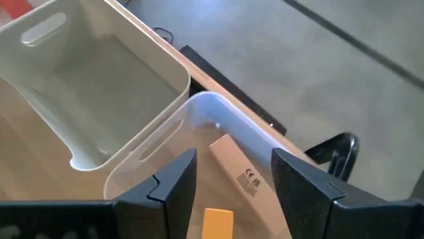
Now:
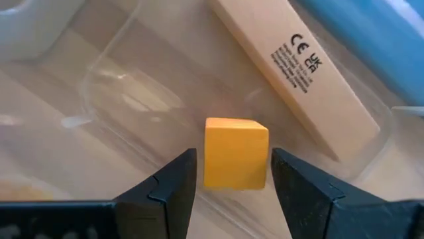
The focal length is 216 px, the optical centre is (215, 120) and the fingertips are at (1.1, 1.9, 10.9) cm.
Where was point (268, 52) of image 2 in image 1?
[236, 176]
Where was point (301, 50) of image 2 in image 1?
[251, 176]
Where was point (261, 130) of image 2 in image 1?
[229, 212]
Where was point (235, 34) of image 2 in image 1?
[222, 166]
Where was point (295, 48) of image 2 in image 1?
[248, 175]
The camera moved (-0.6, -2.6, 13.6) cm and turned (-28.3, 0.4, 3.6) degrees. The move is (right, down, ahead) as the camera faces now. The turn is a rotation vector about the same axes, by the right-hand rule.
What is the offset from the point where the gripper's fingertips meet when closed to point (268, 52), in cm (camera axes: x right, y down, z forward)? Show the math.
Match in image 1: (236, 176)
Lens distortion: small
With the camera's turn undone = (236, 176) rotated by (28.3, -0.4, -3.6) degrees = (234, 66)
Parallax in x = 234 - 268 = -34 px
Pixels from centre = 234 - 215 = 19 px
Depth = (focal length * move right - pixels from centre * move ahead) / parallax = (216 * (-0.6) - 19 * 13.6) / (-34) = (-129.6 - 258.4) / (-34) = -388 / (-34) = 11.4 cm
Right of the camera = (x - centre x) * depth / focal length = (268 - 215) * 11.4 / 216 = 2.8 cm
Down from the camera = (y - centre y) * depth / focal length = (52 - 120) * 11.4 / 216 = -3.6 cm
Offset = (right, down, depth) - fingertips = (2.8, -3.6, 11.4) - (1.1, 1.9, 10.9) = (1.7, -5.5, 0.5) cm
Between the fingers? no
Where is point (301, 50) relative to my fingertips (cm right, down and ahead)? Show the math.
Match in image 1: (251, 176)
Lens distortion: small
With the camera's turn undone = (251, 176) rotated by (28.3, -0.4, -3.6) degrees = (249, 65)
Parallax in x = 249 - 301 = -52 px
Pixels from centre = 249 - 215 = 34 px
Depth = (focal length * move right - pixels from centre * move ahead) / parallax = (216 * (-0.6) - 34 * 13.6) / (-52) = (-129.6 - 462.4) / (-52) = -592 / (-52) = 11.4 cm
Right of the camera = (x - centre x) * depth / focal length = (301 - 215) * 11.4 / 216 = 4.5 cm
Down from the camera = (y - centre y) * depth / focal length = (50 - 120) * 11.4 / 216 = -3.7 cm
Offset = (right, down, depth) - fingertips = (4.5, -3.7, 11.4) - (1.1, 1.9, 10.9) = (3.4, -5.6, 0.5) cm
Between the fingers? no
